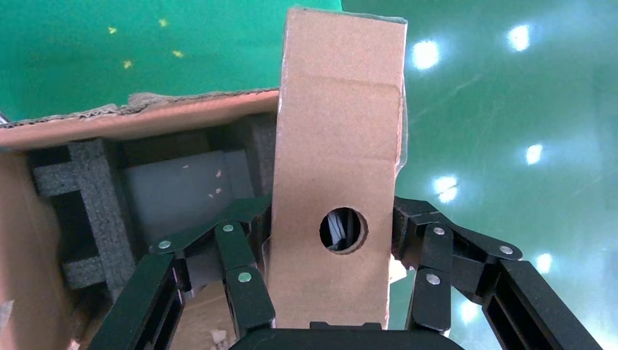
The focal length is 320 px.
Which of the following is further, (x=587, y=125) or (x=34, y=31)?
(x=587, y=125)

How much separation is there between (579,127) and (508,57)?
0.321 metres

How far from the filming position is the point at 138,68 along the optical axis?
0.498m

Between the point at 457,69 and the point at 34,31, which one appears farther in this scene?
the point at 457,69

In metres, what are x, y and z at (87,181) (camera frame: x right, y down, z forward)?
(-0.302, 0.004, 0.426)

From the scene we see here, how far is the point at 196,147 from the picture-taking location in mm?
608

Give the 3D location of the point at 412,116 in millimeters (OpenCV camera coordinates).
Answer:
(225, -137, 701)

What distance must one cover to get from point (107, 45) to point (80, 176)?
0.208 m

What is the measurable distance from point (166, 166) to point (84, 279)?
20.8 centimetres

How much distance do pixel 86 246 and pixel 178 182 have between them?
0.545 feet

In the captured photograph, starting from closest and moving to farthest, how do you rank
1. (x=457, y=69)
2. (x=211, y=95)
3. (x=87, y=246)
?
(x=211, y=95) < (x=87, y=246) < (x=457, y=69)

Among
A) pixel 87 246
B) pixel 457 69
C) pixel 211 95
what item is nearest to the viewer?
pixel 211 95

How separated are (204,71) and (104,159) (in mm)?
210

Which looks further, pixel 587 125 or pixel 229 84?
pixel 587 125

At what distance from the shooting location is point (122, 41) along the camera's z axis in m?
0.487

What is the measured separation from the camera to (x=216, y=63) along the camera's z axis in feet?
1.765

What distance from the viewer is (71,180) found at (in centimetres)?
42.1

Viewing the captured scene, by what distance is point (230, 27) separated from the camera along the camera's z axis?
540mm

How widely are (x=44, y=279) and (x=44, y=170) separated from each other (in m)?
0.141

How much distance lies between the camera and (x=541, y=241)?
87.1cm

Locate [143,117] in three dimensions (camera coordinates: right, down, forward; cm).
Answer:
(-18.5, -6.8, 35.0)

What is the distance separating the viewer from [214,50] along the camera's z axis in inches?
21.06

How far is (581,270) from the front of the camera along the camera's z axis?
0.937m
